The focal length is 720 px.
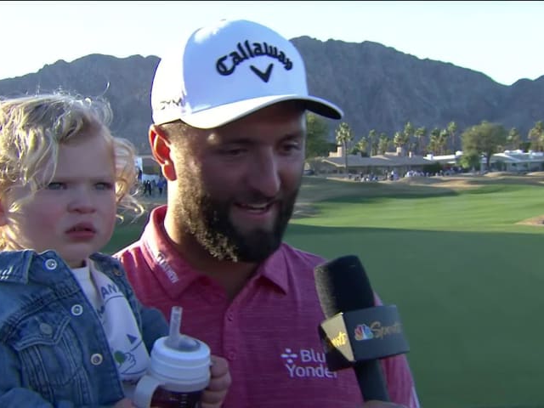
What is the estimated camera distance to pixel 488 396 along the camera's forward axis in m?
6.11

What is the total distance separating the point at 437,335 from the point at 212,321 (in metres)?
5.71

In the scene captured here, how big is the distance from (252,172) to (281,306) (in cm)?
49

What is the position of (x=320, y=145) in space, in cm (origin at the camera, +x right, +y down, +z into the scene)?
(491, -597, 7427)

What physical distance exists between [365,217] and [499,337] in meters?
20.8

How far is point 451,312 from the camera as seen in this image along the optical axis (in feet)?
27.7

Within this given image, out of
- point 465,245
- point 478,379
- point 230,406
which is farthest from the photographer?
point 465,245

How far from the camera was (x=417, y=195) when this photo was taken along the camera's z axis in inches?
1657

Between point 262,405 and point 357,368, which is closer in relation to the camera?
point 357,368

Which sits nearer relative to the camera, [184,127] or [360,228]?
[184,127]

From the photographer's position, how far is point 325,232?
17.4 meters

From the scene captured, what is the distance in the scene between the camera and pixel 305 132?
7.74 feet

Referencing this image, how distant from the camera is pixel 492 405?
5916 mm

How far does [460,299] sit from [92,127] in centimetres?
742

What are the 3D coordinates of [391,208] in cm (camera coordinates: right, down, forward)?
(537, 21, 3278)

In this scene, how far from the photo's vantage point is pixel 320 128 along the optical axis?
74.5 metres

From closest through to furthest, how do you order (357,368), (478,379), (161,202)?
(357,368), (478,379), (161,202)

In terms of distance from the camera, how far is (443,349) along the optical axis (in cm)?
723

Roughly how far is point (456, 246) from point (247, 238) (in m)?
11.0

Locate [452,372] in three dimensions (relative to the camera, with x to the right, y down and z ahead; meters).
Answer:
(1.64, 1.54, 6.65)

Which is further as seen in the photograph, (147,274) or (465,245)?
(465,245)

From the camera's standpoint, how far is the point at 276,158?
2.23 m

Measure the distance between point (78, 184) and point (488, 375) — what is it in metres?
5.34
